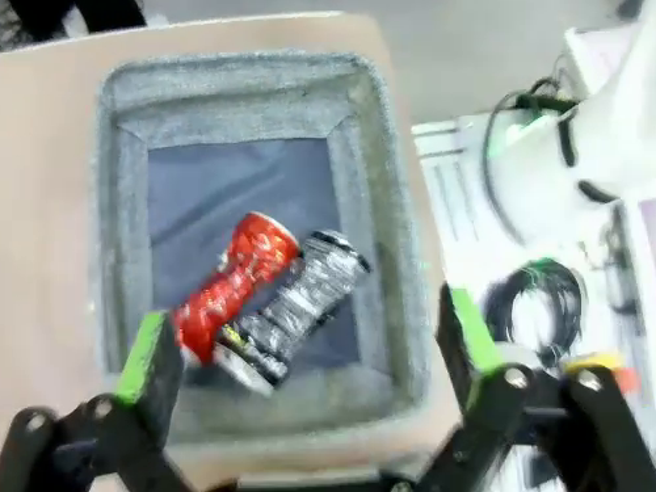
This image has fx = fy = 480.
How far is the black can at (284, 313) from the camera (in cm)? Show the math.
Real span ≈ 13.1 cm
Opposite edges: (234, 377), (344, 238)
Span in pixels = √((344 - 234)² + (377 - 238)²) = 177 px
Distance from the camera = focal length · real span / span in pixels = 480 · 13.1 / 177 = 35.5 cm
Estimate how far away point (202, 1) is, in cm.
153.0
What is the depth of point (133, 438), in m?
0.089
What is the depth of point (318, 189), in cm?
41.2
